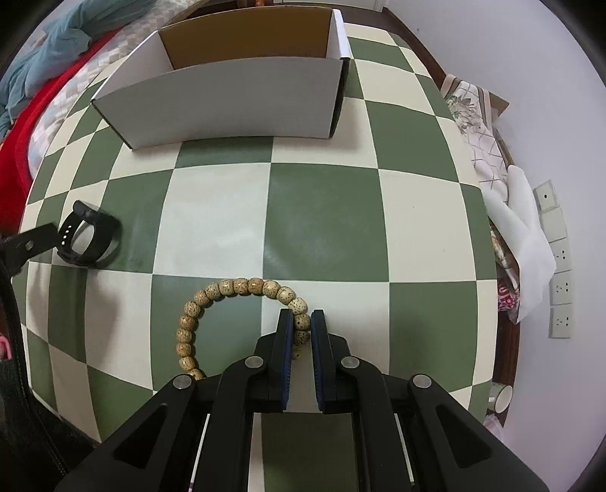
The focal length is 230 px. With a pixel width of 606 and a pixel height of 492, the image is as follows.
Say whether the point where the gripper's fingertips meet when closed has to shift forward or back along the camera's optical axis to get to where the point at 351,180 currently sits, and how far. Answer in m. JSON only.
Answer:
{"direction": "forward", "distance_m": 0.020}

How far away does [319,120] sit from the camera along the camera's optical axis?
0.137 metres

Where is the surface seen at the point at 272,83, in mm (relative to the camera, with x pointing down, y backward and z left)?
(-100, -107, 16)

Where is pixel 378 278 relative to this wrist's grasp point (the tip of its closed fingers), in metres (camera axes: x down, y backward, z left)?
(-0.023, -0.006, -0.045)

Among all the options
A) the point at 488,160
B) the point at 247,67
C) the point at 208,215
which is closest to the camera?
the point at 247,67

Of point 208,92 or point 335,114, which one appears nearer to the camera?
point 208,92

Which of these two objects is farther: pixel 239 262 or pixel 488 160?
pixel 488 160

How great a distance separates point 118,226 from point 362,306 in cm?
18.4

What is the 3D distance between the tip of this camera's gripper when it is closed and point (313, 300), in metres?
0.013

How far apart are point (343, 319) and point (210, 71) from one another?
16.4 cm

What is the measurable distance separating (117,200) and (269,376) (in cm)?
18.0

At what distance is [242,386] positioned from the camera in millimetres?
61

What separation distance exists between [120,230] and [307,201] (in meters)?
0.143

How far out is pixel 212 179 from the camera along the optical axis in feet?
0.483

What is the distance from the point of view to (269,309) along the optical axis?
0.130m

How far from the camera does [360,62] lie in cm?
18.6

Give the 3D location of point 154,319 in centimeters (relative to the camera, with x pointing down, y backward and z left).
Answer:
(4.1, -12.6, 9.5)

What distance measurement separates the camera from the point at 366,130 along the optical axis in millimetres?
161

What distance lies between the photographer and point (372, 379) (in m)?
0.063

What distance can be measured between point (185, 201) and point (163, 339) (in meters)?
0.093

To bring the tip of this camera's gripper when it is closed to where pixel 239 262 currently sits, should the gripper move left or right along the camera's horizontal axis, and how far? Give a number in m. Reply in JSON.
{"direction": "left", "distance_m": 0.038}

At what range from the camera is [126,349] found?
0.392ft

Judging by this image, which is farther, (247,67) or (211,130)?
(211,130)

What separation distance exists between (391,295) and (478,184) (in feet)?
0.452

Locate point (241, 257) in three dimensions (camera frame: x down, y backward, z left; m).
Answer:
(0.001, -0.136, 0.035)

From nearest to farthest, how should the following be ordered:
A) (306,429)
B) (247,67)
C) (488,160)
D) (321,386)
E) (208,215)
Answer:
(321,386), (247,67), (306,429), (208,215), (488,160)

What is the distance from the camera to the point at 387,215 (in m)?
0.145
